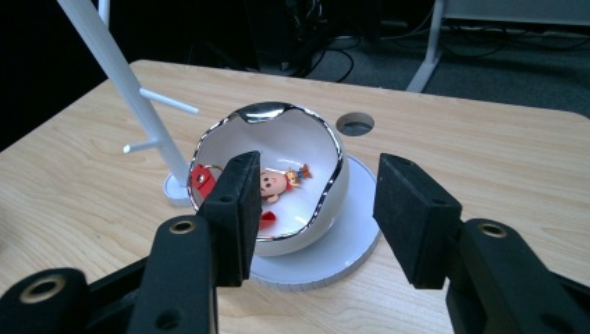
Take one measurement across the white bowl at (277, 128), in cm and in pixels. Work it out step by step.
Actual span ≈ 12.9 cm
Edges: (232, 112), (326, 231)
Span in the image = √((326 − 232)² + (231 − 112)²) = 152 px
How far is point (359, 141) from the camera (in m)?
0.377
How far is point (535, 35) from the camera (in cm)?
157.6
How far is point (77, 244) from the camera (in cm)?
34.5
